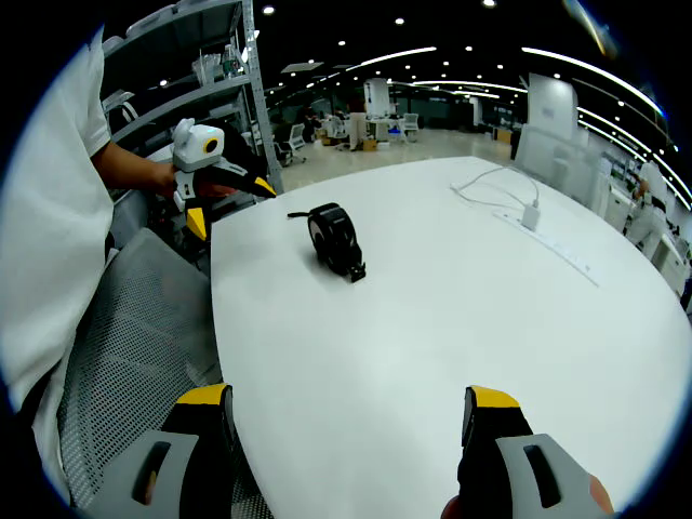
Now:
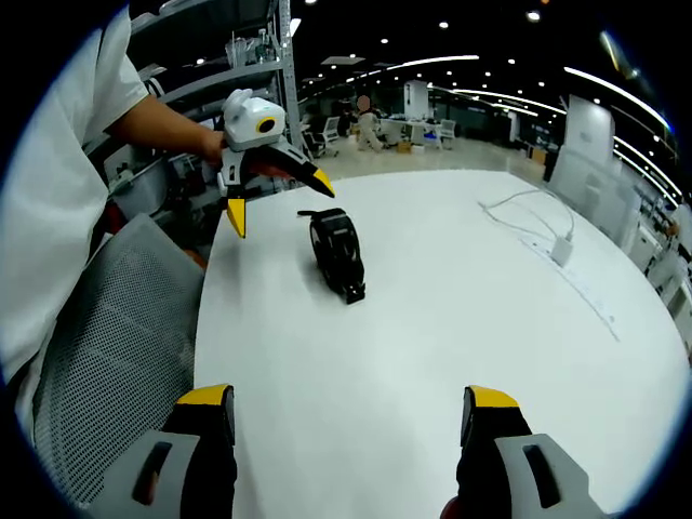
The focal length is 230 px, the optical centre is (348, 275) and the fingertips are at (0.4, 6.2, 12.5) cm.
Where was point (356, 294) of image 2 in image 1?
[358, 273]
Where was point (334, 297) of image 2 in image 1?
[338, 279]
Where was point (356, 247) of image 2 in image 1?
[353, 233]
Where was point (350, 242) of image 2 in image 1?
[348, 229]
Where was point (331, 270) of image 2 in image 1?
[333, 256]
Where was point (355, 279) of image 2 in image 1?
[355, 261]
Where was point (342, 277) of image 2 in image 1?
[343, 261]
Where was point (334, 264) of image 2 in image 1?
[335, 251]
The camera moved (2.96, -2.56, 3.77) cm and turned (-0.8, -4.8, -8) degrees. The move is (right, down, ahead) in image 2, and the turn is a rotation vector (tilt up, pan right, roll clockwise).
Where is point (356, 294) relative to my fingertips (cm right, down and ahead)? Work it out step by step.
In image 1: (358, 273)
Lens distortion: small
Without the rotation = (358, 273) rotated by (0.8, 4.8, 8) degrees = (378, 273)
Disparity in x = 378 − 356 = 22 px
Pixels from centre = 378 − 348 = 30 px
Depth = (focal length × move right − pixels from centre × move ahead) ÷ disparity = (230 × 2.96 − 30 × 3.77) ÷ 22 = (680.8 − 113.1) ÷ 22 = 567.7 ÷ 22 = 25.8 cm
Right of the camera = (x − centre x) × depth ÷ focal length = (356 − 348) × 25.8 ÷ 230 = 0.9 cm
Down from the camera = (y − centre y) × depth ÷ focal length = (294 − 275) × 25.8 ÷ 230 = 2.1 cm
Offset = (right, down, depth) − fingertips = (0.9, 2.1, 25.8) − (0.4, 6.2, 12.5) = (0.5, -4.1, 13.3) cm
Between the fingers? no
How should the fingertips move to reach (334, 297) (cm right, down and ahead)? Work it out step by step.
In image 1: (338, 279)
Lens distortion: small
Without the rotation = (338, 279) rotated by (0.8, 4.8, 8) degrees = (357, 276)
Disparity in x = 357 − 334 = 23 px
Pixels from centre = 357 − 348 = 9 px
Depth = (focal length × move right − pixels from centre × move ahead) ÷ disparity = (230 × 2.96 − 9 × 3.77) ÷ 23 = (680.8 − 33.93) ÷ 23 = 646.87 ÷ 23 = 28.1 cm
Right of the camera = (x − centre x) × depth ÷ focal length = (334 − 348) × 28.1 ÷ 230 = -1.7 cm
Down from the camera = (y − centre y) × depth ÷ focal length = (297 − 275) × 28.1 ÷ 230 = 2.7 cm
Offset = (right, down, depth) − fingertips = (-1.7, 2.7, 28.1) − (0.4, 6.2, 12.5) = (-2.1, -3.5, 15.6) cm
Between the fingers? no
